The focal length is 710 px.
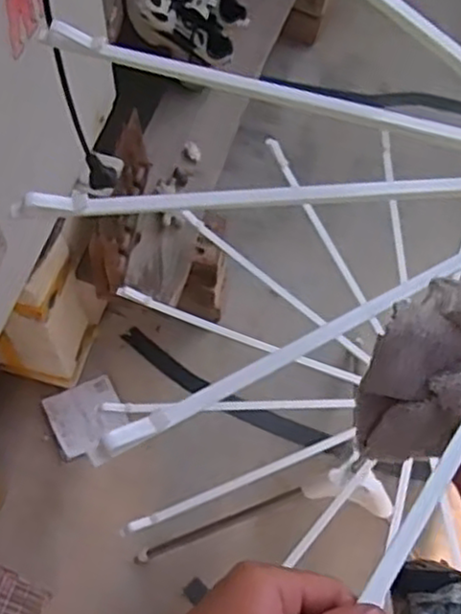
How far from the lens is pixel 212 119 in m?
1.506

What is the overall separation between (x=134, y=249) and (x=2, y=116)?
703 millimetres

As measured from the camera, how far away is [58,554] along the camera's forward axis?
1434 mm

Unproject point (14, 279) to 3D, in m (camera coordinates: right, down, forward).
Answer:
(-0.225, -0.029, 0.727)

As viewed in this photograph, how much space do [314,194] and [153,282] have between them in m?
0.921

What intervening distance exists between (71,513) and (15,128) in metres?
1.011

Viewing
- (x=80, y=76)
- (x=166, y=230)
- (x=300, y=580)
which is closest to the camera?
(x=300, y=580)

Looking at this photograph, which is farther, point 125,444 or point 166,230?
point 166,230

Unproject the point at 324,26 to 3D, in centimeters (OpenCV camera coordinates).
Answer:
(25.1, -76.1, 202.3)

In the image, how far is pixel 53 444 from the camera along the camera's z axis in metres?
1.469

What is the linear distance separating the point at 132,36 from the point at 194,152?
24.5cm

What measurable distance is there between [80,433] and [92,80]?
0.867 metres

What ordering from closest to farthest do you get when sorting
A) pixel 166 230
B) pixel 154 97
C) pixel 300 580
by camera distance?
pixel 300 580 → pixel 166 230 → pixel 154 97

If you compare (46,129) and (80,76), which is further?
(80,76)

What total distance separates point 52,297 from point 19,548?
0.575 meters

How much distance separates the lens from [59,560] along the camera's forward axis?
1.431 meters

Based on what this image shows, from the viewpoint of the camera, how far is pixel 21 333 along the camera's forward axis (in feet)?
4.638

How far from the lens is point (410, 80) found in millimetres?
1972

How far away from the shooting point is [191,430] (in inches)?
59.60

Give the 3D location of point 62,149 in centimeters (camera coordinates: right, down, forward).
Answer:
(-17.3, -16.0, 72.7)

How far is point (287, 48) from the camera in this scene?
6.718ft

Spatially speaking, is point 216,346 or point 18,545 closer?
point 18,545

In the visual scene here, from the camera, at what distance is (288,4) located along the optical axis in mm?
1707
